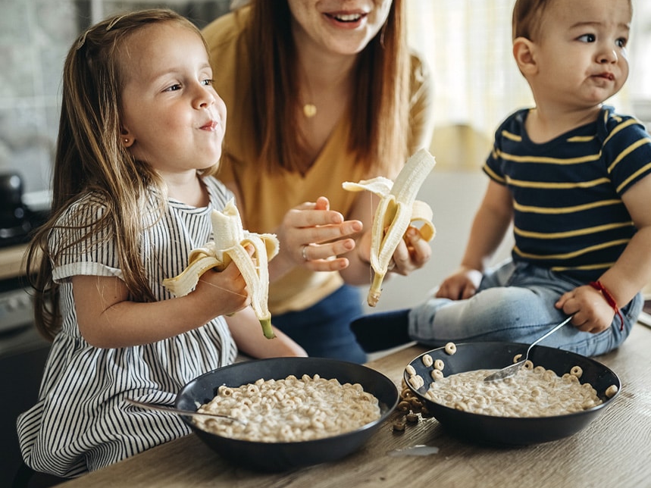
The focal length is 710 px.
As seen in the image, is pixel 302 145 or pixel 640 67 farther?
pixel 640 67

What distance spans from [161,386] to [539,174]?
0.76m

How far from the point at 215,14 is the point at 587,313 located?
2342 millimetres

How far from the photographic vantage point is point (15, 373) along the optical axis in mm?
2015

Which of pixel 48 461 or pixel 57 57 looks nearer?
pixel 48 461

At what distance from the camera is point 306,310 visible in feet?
6.10

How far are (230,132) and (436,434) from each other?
911mm

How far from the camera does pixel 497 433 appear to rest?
0.84m

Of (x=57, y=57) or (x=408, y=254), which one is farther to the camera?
(x=57, y=57)

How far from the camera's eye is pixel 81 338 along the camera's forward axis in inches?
44.3

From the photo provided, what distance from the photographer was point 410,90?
167 cm

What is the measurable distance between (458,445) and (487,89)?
167 cm

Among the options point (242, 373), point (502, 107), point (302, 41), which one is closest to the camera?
point (242, 373)

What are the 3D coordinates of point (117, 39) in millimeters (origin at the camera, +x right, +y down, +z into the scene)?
(-301, -297, 1054)

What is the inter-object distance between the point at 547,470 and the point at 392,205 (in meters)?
0.42

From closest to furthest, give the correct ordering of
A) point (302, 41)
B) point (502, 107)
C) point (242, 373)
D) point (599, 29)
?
1. point (242, 373)
2. point (599, 29)
3. point (302, 41)
4. point (502, 107)

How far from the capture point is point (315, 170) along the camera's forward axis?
167 centimetres

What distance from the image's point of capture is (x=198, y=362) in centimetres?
116

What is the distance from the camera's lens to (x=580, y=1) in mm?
1161

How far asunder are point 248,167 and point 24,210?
0.96 m

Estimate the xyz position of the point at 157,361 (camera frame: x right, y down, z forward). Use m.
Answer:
(-0.26, 0.18, 1.12)

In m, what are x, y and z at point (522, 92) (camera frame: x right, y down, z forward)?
(0.62, -0.48, 2.24)

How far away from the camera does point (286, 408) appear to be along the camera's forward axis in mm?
888
